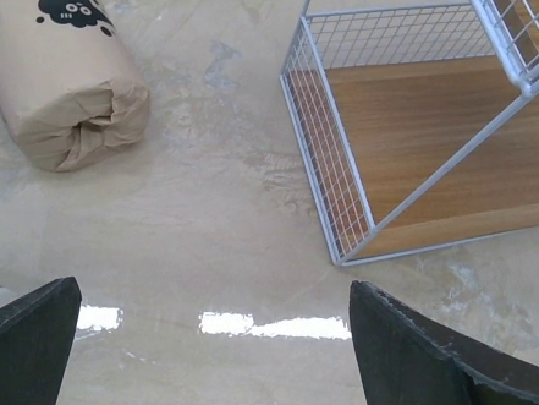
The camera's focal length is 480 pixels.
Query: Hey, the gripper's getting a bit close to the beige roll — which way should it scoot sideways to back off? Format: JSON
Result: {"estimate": "right"}
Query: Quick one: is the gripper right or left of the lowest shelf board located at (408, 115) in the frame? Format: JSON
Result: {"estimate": "left"}
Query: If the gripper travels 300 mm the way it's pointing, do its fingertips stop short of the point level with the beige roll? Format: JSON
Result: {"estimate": false}
